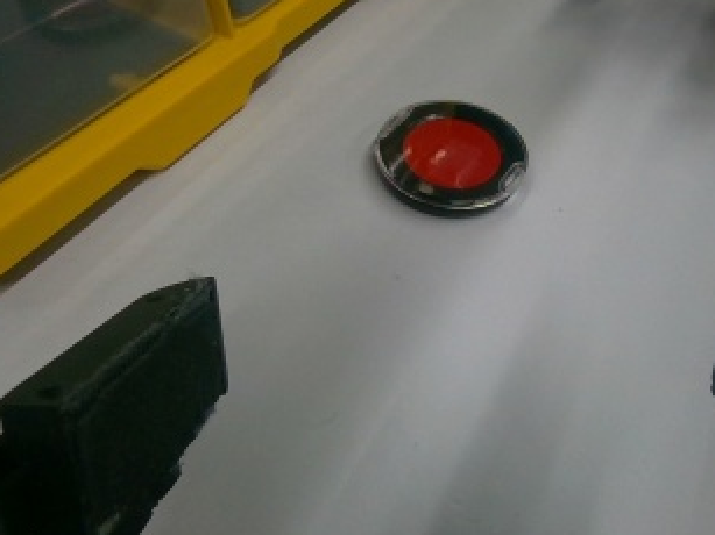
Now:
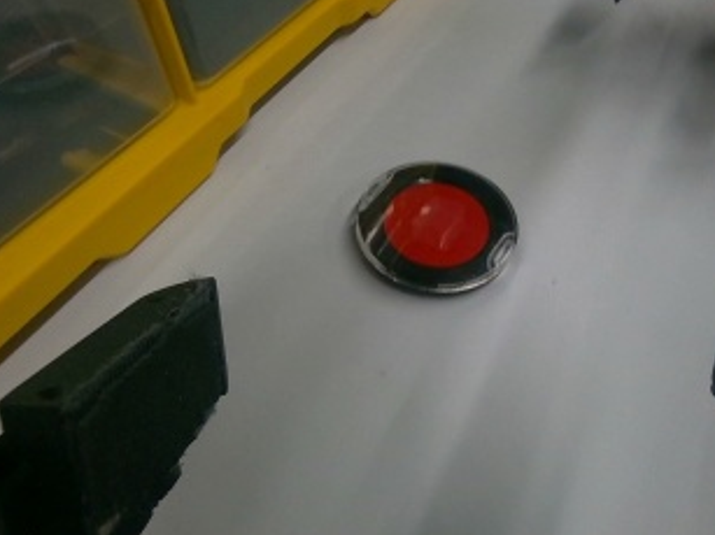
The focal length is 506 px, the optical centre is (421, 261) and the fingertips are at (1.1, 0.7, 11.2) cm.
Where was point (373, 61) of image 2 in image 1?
[398, 16]
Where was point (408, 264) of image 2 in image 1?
[425, 185]
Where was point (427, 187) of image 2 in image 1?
[444, 122]
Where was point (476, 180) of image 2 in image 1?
[489, 117]
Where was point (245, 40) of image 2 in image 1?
out of view
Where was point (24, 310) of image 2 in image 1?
[72, 205]
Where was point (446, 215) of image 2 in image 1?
[462, 146]
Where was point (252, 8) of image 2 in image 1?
out of view
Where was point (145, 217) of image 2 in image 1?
[182, 137]
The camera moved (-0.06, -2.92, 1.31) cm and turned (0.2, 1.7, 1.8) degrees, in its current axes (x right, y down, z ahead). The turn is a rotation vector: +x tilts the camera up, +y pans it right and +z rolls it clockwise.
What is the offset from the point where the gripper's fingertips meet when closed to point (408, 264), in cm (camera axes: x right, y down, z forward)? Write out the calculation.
Match in image 1: (425, 185)
Lens distortion: small
Corrected for the turn = (425, 185) rotated by (-0.2, -1.7, -1.8) degrees = (408, 187)
Parallax in y = 187 - 264 = -77 px
Pixels from centre = 187 - 261 = -74 px
Depth = (focal length × move down - pixels from centre × move ahead) / parallax = (506 × (-2.92) - (-74) × 1.31) / (-77) = (-1477.52 - (-96.94)) / (-77) = -1380.58 / (-77) = 17.9 cm
Right of the camera = (x - centre x) × depth / focal length = (408 - 421) × 17.9 / 506 = -0.5 cm
Down from the camera = (y - centre y) × depth / focal length = (264 - 261) × 17.9 / 506 = 0.1 cm
Offset = (right, down, depth) - fingertips = (-0.5, 0.1, 17.9) - (1.1, 0.7, 11.2) = (-1.6, -0.6, 6.7) cm
Between the fingers? no
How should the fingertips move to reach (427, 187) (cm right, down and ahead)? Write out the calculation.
Match in image 1: (444, 122)
Lens distortion: small
Corrected for the turn = (444, 122) rotated by (-0.2, -1.7, -1.8) degrees = (425, 124)
Parallax in y = 124 - 187 = -63 px
Pixels from centre = 124 - 261 = -137 px
Depth = (focal length × move down - pixels from centre × move ahead) / parallax = (506 × (-2.92) - (-137) × 1.31) / (-63) = (-1477.52 - (-179.47)) / (-63) = -1298.05 / (-63) = 20.6 cm
Right of the camera = (x - centre x) × depth / focal length = (427 - 421) × 20.6 / 506 = 0.2 cm
Down from the camera = (y - centre y) × depth / focal length = (187 - 261) × 20.6 / 506 = -3.0 cm
Offset = (right, down, depth) - fingertips = (0.2, -3.0, 20.6) - (1.1, 0.7, 11.2) = (-0.9, -3.7, 9.4) cm
Between the fingers? no
